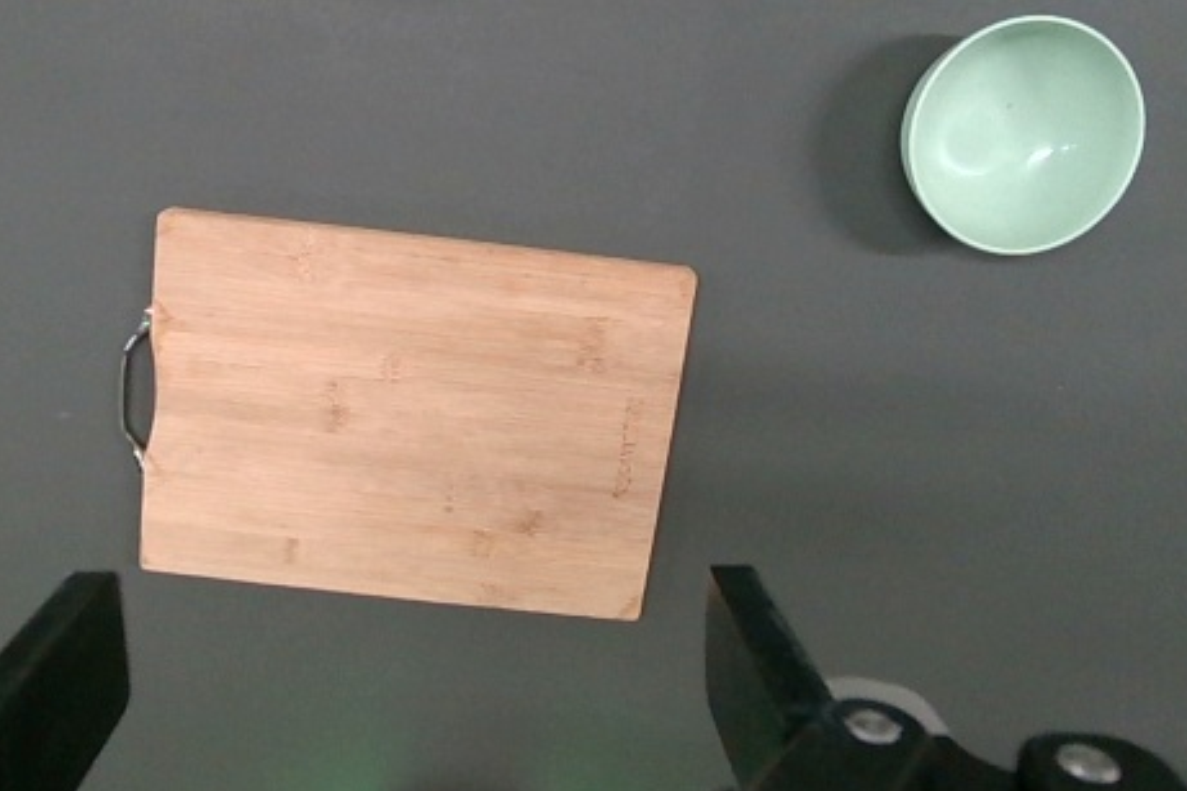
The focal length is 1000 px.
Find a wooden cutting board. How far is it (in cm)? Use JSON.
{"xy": [426, 418], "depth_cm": 63.2}
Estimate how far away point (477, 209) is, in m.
0.617
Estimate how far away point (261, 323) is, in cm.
61.8
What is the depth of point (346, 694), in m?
0.681
